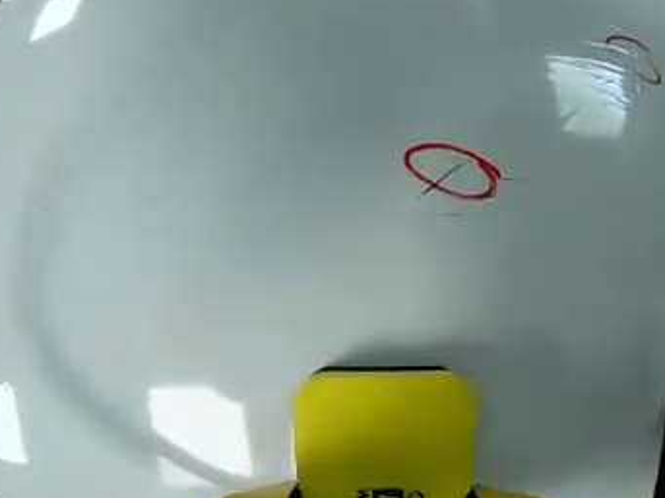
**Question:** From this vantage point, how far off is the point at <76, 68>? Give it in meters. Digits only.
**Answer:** 0.173

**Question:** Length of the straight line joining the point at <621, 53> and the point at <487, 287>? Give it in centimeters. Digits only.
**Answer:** 13.9

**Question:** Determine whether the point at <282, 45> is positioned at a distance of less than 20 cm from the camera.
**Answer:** Yes.

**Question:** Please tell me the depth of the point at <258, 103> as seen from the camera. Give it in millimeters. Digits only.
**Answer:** 152

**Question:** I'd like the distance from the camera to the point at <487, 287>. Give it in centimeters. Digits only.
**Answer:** 12.8

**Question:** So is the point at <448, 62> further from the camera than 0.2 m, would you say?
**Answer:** No.

